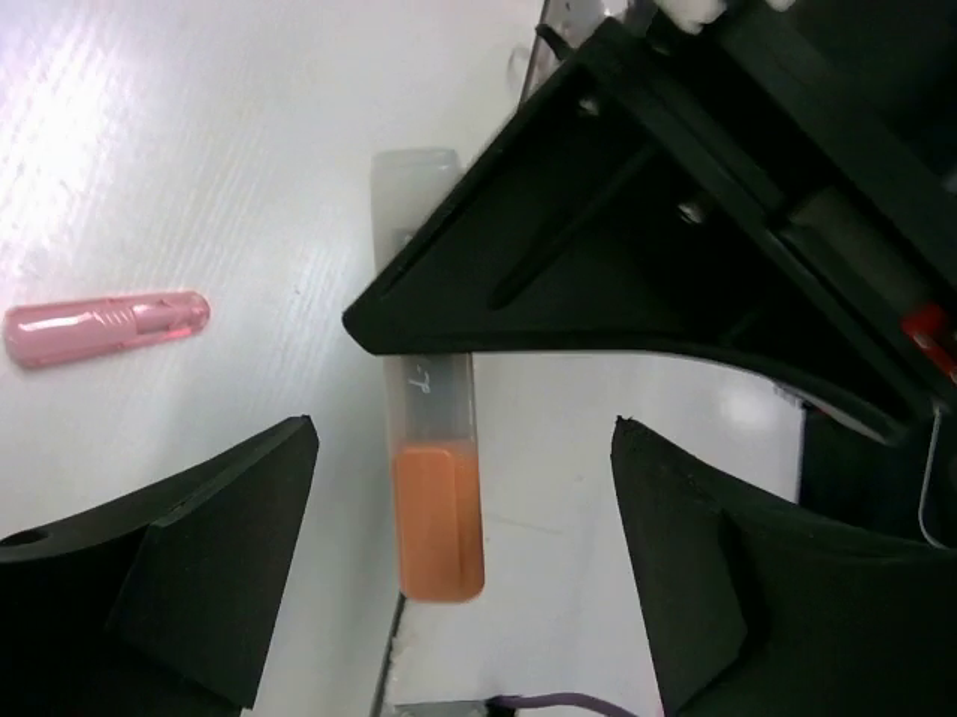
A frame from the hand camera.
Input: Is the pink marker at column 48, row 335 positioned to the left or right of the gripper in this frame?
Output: Left.
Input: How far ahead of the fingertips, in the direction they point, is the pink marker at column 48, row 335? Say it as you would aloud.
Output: Nine centimetres.
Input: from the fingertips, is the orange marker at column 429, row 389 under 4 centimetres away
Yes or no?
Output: Yes.
